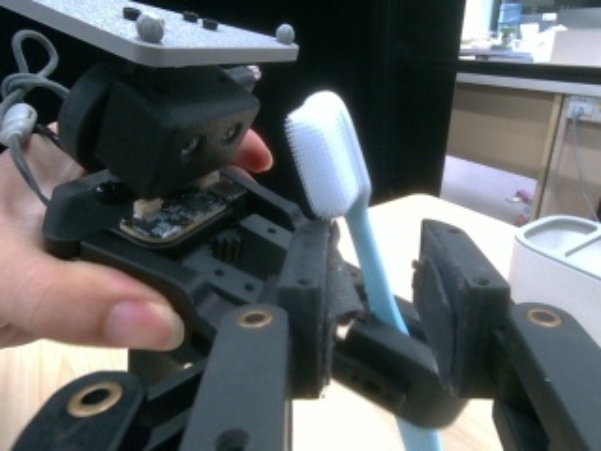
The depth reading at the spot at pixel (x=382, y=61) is 136.5 cm.
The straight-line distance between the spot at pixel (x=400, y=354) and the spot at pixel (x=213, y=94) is 10.2 cm.
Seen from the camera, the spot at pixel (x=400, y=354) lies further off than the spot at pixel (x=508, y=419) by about 4.8 cm.
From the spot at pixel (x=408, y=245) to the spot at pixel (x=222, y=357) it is 45.8 cm.
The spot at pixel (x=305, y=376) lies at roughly 7.4 cm from the camera.
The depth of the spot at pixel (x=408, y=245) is 49.6 cm.
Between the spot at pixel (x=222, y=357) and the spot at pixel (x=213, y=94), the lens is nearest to the spot at pixel (x=222, y=357).
